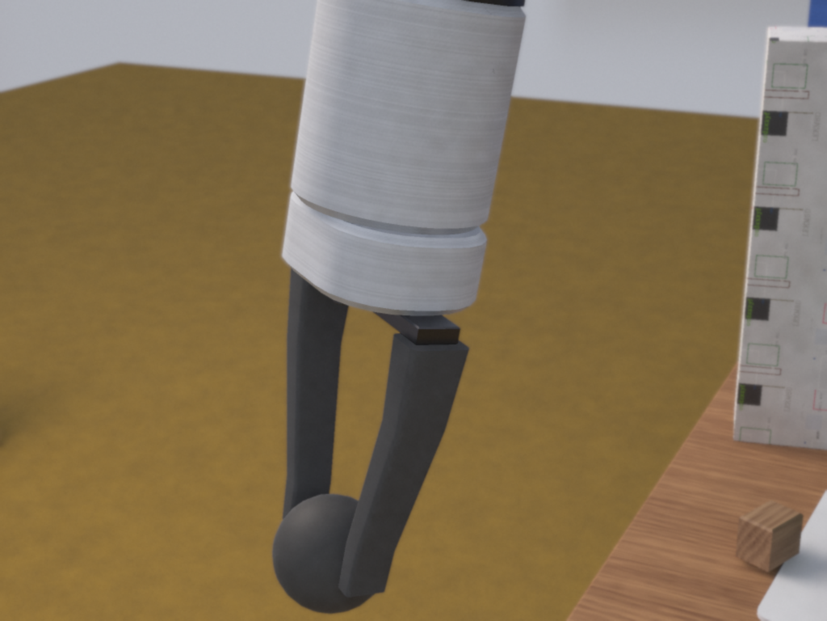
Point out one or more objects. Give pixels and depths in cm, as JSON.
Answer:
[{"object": "ball", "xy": [316, 553], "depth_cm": 44.1}]

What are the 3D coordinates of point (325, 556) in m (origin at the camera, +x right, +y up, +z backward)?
(-0.030, -0.085, -0.440)

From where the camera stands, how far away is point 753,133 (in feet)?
16.133

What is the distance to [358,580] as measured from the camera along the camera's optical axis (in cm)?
43.3

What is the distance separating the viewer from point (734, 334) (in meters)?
2.998

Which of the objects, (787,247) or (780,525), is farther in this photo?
(787,247)

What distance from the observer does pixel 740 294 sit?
324.8 centimetres

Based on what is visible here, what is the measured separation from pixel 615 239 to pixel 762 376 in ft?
9.261

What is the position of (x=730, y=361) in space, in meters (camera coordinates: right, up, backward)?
(0.710, -0.115, -2.846)

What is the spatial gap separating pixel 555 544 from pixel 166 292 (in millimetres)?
1534

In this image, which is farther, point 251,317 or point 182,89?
point 182,89

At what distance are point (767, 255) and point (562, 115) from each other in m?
4.483

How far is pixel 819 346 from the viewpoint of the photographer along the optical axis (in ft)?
2.882

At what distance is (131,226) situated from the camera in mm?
3855

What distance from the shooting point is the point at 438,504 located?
7.426 feet

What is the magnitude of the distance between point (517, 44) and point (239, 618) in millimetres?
1669

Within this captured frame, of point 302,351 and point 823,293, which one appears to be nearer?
point 302,351

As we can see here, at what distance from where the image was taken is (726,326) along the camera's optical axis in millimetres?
3047
